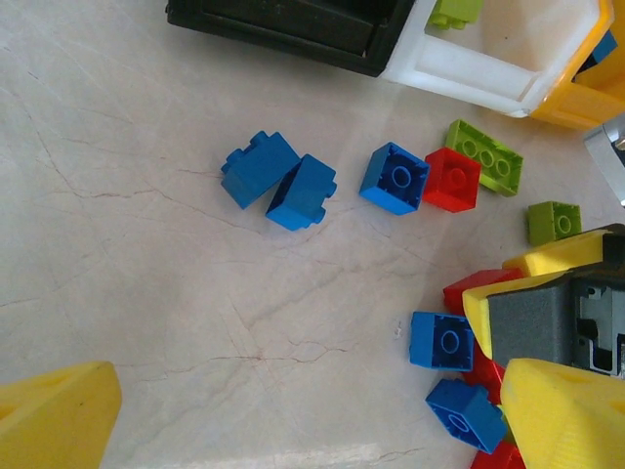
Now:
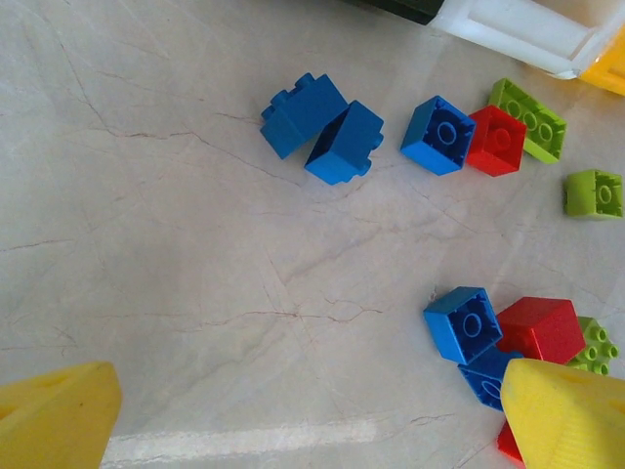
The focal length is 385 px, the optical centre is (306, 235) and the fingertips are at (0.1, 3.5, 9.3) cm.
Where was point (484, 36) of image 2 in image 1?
[434, 84]
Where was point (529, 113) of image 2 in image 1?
[486, 151]
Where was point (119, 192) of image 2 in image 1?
[85, 250]
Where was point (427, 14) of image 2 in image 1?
[376, 68]
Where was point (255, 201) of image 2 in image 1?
[217, 251]
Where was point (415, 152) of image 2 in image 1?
[372, 196]
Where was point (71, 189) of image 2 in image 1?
[39, 249]
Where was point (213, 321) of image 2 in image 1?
[178, 369]
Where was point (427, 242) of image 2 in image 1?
[389, 280]
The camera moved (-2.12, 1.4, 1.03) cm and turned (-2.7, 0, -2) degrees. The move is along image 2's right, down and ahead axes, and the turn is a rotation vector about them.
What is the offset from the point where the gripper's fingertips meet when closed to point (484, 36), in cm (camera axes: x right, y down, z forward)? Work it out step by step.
In image 1: (434, 84)
Lens distortion: small
With the camera's turn undone = (434, 84) rotated by (2.7, 0, 2) degrees = (442, 67)
Parallax in x = 442 - 484 = -42 px
Pixels from centre = 442 - 306 = 136 px
Depth = (focal length × move right - pixels from centre × move ahead) / parallax = (385 × (-2.12) - 136 × 1.03) / (-42) = (-816.2 - 140.08) / (-42) = -956.28 / (-42) = 22.8 cm
Right of the camera ≈ 10.7 cm
Down from the camera ≈ -12.0 cm
From the fingertips = (right, down, depth) - fingertips = (10.7, -12.0, 22.8) - (0.1, 3.5, 9.3) = (10.6, -15.5, 13.5) cm
Between the fingers? no
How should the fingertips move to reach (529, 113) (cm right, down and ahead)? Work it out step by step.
In image 1: (486, 151)
Lens distortion: small
With the camera's turn undone = (486, 151) rotated by (2.7, 0, 2) degrees = (491, 138)
Parallax in x = 491 - 529 = -38 px
Pixels from centre = 491 - 306 = 185 px
Depth = (focal length × move right - pixels from centre × move ahead) / parallax = (385 × (-2.12) - 185 × 1.03) / (-38) = (-816.2 - 190.55) / (-38) = -1006.75 / (-38) = 26.5 cm
Right of the camera ≈ 15.5 cm
Down from the camera ≈ -8.5 cm
From the fingertips = (right, down, depth) - fingertips = (15.5, -8.5, 26.5) - (0.1, 3.5, 9.3) = (15.4, -12.0, 17.2) cm
Between the fingers? no
